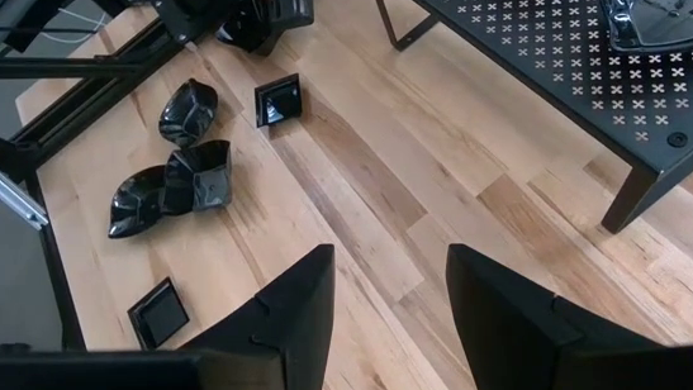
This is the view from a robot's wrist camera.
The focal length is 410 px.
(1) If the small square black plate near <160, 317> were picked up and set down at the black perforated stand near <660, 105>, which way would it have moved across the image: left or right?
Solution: right
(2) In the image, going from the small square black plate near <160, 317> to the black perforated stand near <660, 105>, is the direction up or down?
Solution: up
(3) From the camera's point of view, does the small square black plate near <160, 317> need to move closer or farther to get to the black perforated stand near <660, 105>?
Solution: closer
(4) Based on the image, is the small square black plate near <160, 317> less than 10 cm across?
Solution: Yes
